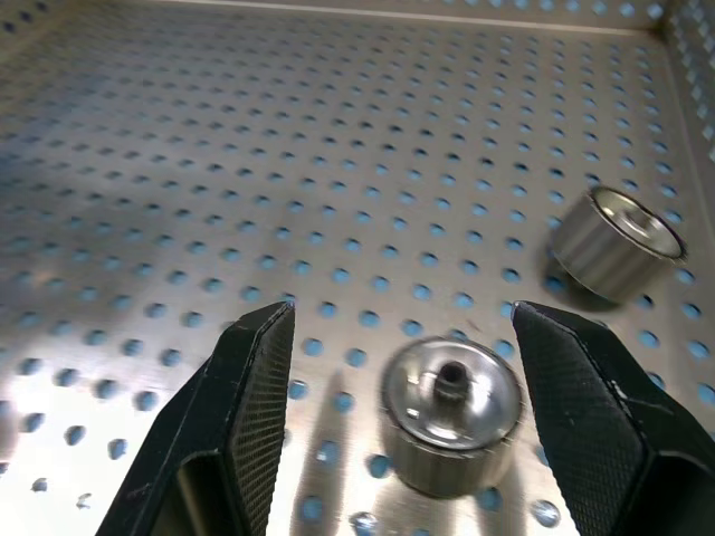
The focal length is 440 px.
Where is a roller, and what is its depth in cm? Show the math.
Pixel: (451, 411)
Edge pixels: (441, 337), (468, 494)
Size in the image = sqrt((468 - 441)^2 + (494 - 337)^2) = 159 px
Real size: about 4.5 cm
Depth = focal length * real size / size in the image = 440 * 4.5 / 159 = 12.5 cm
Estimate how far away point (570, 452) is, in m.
0.08
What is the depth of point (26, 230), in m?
0.21
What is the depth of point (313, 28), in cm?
31.5
